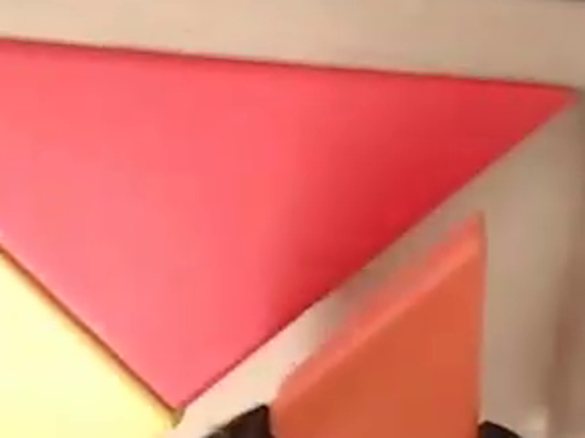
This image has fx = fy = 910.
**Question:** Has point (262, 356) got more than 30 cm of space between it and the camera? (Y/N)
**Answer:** N

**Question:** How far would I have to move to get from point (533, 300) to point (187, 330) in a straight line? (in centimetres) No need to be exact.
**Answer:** 5

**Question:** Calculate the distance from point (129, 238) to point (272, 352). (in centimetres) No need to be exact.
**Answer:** 3

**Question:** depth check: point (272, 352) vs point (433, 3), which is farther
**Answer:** point (272, 352)

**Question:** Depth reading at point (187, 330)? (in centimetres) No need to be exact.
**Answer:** 13

